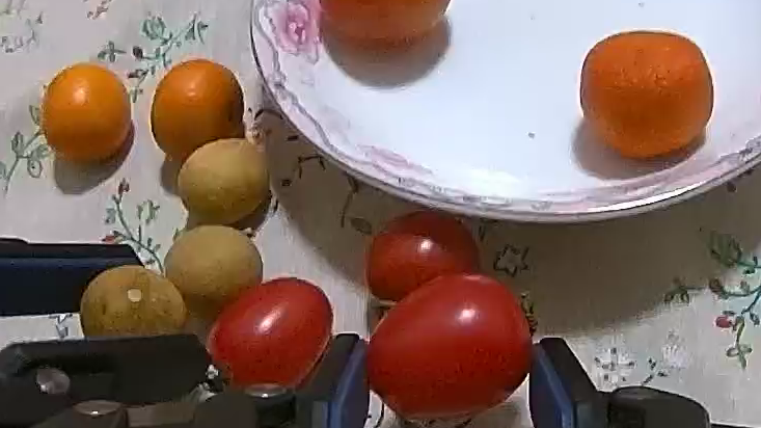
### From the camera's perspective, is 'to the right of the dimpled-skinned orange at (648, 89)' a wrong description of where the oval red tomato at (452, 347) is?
yes

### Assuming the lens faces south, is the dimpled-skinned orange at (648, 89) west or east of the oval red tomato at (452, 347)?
west

